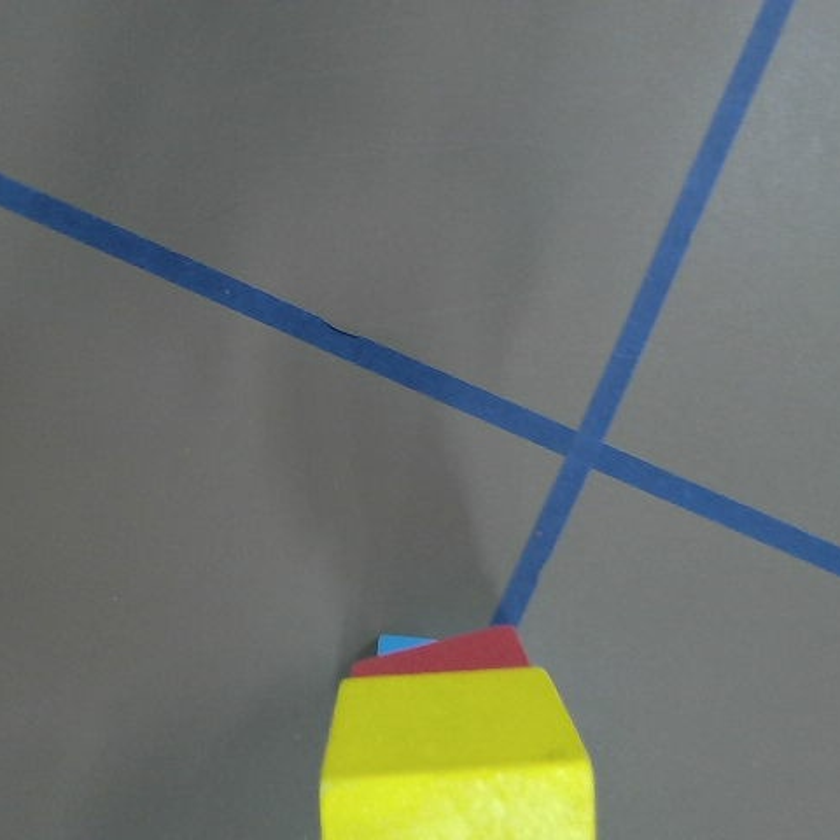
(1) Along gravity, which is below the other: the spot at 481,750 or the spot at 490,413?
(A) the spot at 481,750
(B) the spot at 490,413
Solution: B
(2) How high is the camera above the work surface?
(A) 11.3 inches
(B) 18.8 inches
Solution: A
